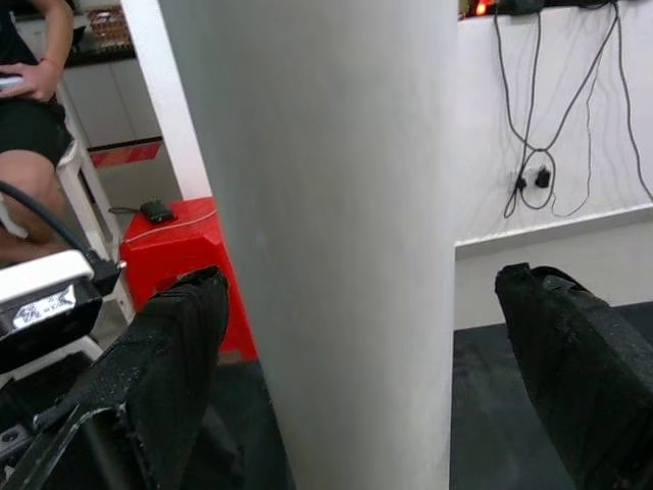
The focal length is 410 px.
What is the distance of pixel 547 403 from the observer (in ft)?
0.26

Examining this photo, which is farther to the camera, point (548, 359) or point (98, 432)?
point (548, 359)

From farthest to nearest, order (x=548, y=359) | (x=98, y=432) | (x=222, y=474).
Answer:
(x=222, y=474) > (x=548, y=359) > (x=98, y=432)

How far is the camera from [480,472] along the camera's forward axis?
8.98 inches

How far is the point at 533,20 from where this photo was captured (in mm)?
1170

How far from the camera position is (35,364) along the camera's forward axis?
194 millimetres

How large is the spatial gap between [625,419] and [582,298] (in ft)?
0.08

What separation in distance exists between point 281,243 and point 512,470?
0.23 meters

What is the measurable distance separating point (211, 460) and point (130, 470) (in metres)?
0.22

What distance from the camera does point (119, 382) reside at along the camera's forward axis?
0.203ft

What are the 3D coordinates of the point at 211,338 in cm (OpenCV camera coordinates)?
(-2.4, 2.1, 8.8)

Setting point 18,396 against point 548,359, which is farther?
point 18,396

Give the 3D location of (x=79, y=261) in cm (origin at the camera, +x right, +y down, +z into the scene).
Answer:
(-11.1, 0.9, 18.5)

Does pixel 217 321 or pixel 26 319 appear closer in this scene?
pixel 217 321

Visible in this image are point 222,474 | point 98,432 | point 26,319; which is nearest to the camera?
point 98,432

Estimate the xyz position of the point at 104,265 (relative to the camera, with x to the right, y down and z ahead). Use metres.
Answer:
(-0.109, 0.012, 0.203)

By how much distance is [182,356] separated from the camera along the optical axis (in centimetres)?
7.4

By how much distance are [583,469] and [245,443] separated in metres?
0.23

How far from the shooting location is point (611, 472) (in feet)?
0.21

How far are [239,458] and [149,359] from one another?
219mm

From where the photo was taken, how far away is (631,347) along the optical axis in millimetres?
67

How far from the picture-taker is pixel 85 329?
0.645 ft
